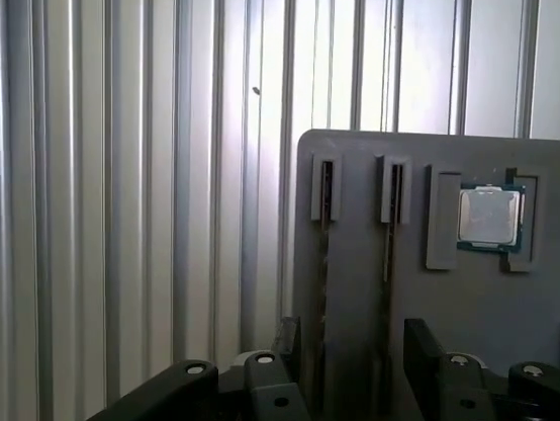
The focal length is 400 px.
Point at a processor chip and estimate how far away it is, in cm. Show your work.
Position in the image: (490, 209)
Opposite edges: (489, 250), (491, 185)
Size in the image = √((491 − 489)² + (250 − 185)²) = 65 px
True size ≈ 3.6 cm
Depth = focal length × true size ÷ size in the image = 400 × 3.6 ÷ 65 = 22.2 cm
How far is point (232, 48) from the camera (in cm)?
22.6
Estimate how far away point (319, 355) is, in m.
0.23
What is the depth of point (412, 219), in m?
0.22
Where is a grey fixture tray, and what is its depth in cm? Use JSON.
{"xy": [499, 309], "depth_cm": 23.2}
